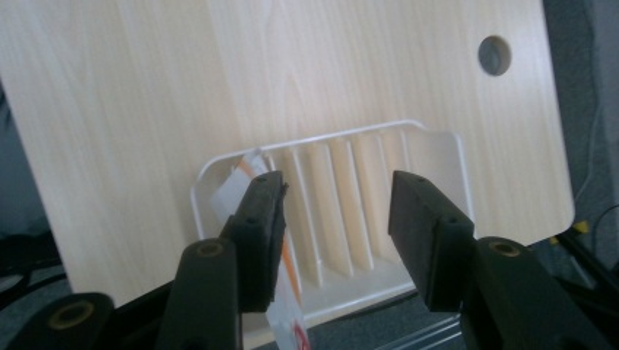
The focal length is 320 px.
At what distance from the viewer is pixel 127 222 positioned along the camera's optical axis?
0.308m

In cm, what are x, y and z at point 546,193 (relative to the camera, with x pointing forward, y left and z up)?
(42.8, -32.3, -2.5)

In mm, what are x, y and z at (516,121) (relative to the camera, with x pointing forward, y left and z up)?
(411, -270, 69)

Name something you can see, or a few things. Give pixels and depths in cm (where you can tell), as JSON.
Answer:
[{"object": "tray", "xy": [438, 149], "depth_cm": 30.5}, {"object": "packet", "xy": [238, 181]}]

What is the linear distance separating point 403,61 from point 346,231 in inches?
8.15

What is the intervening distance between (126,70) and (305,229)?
0.237 m

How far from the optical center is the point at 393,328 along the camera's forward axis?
110.3 cm

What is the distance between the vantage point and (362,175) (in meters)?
0.347

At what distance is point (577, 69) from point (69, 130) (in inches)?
64.05

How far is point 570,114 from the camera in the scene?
1.237m

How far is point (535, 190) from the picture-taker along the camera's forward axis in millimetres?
424

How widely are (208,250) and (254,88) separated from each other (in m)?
0.286

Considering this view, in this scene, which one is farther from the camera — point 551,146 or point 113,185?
point 551,146

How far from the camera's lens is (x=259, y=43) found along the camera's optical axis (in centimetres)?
33.0

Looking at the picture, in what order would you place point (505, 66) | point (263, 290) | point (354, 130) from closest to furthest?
point (263, 290) → point (354, 130) → point (505, 66)

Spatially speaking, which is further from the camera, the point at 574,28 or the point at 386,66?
the point at 574,28

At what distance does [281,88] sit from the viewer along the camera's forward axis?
13.29 inches

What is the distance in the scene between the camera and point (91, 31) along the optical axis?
0.294 m
